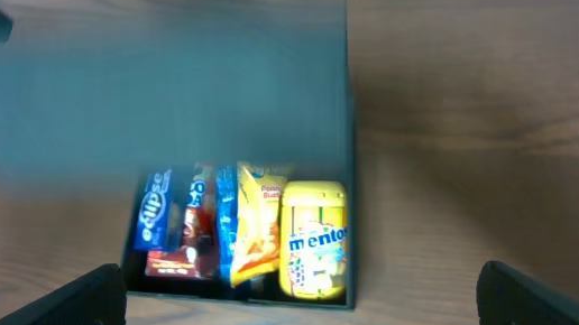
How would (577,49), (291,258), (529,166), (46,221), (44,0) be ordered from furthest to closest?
1. (44,0)
2. (46,221)
3. (577,49)
4. (529,166)
5. (291,258)

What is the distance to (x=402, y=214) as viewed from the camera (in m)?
0.359

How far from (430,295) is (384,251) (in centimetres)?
5.5

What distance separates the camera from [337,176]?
33.3 cm

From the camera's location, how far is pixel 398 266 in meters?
0.343

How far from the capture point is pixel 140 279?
354 millimetres

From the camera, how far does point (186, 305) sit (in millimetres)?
366

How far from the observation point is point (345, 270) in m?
0.297

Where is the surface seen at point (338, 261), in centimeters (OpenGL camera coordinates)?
(4.0, -8.0, -29.5)

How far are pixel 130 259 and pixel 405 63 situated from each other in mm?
359

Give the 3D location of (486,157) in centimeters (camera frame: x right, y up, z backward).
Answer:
(20.0, 0.5, -36.4)

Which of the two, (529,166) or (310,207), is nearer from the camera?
(310,207)

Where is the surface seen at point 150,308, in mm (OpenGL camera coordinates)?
(-140, -148, -371)

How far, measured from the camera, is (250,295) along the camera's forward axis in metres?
0.344

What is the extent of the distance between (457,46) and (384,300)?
0.973 feet

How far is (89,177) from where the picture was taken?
1.447 feet

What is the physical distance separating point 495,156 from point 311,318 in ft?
0.798

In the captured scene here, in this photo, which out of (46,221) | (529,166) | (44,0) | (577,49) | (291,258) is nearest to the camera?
(291,258)

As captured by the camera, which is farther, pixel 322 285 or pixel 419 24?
pixel 419 24

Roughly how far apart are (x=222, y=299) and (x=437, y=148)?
263 millimetres

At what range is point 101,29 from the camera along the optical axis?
0.539 meters

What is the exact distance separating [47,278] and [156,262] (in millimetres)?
161

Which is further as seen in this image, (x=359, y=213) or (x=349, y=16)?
(x=349, y=16)
